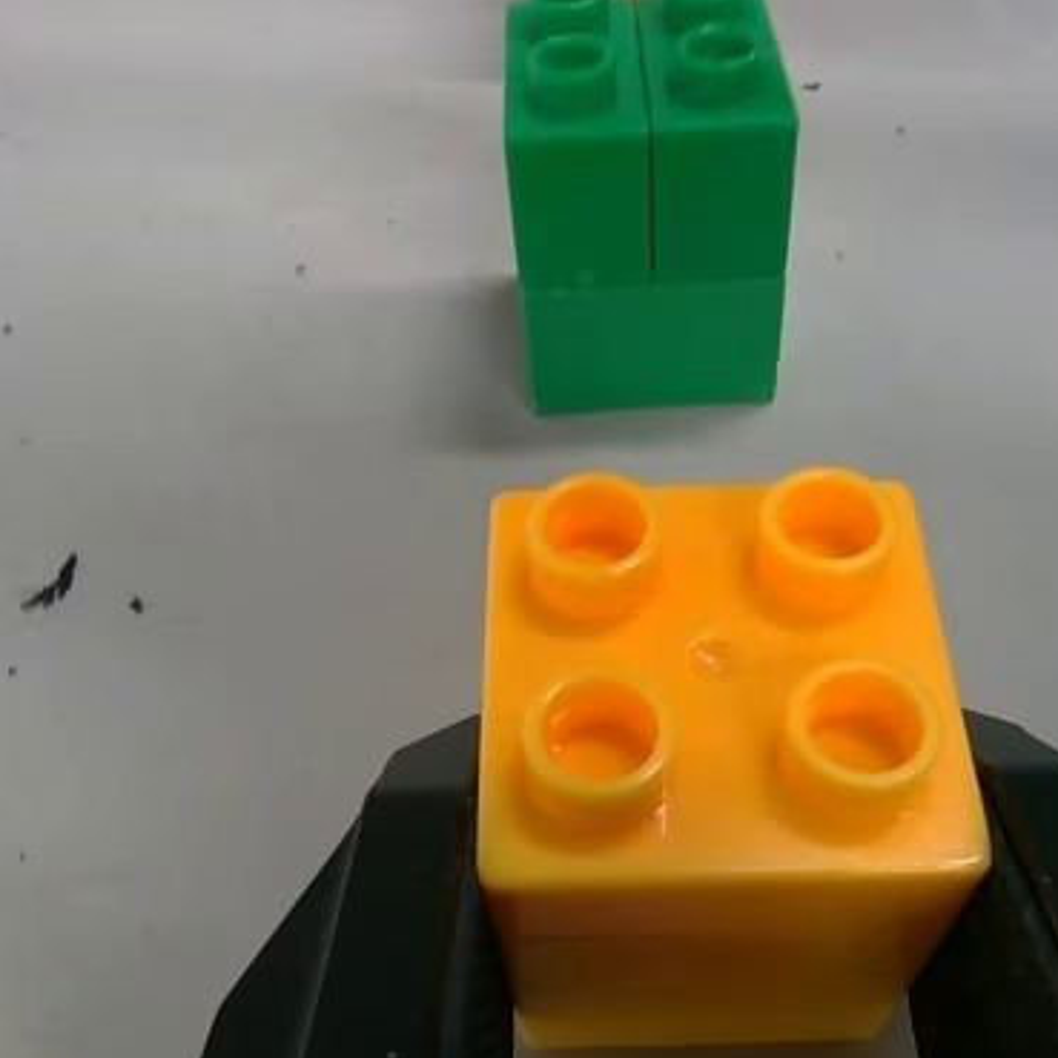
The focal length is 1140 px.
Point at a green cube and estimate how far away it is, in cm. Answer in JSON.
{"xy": [577, 124], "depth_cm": 11.7}
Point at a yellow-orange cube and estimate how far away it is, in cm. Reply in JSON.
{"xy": [738, 832], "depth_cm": 7.3}
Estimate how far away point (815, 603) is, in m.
0.081
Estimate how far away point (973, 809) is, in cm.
7.4
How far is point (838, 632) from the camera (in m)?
0.081
